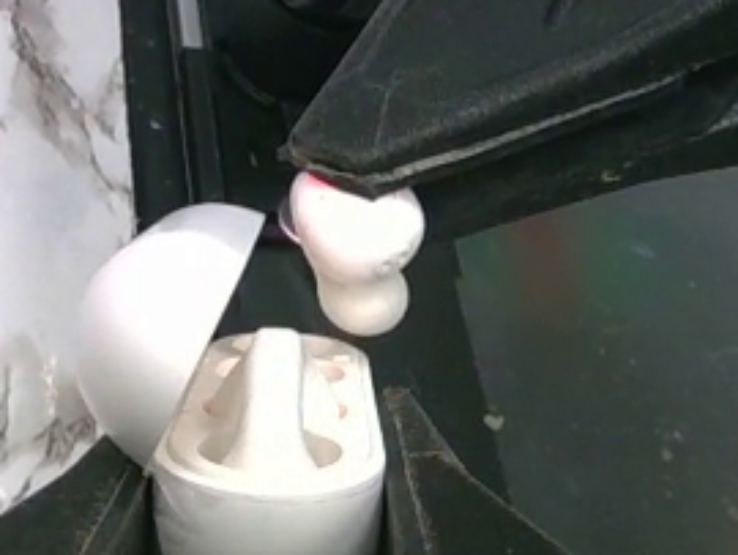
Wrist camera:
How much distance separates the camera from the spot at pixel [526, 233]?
55.2 centimeters.
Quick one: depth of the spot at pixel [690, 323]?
57.1 centimeters.
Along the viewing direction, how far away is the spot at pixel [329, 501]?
10.1 centimeters.
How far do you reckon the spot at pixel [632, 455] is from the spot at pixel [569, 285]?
9.1 centimeters.
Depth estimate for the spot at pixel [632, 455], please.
50.9 centimeters.
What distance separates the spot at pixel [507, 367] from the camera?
50.3 centimeters.
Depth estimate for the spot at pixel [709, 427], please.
54.0 centimeters.
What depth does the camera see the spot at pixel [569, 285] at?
54.6 centimeters.
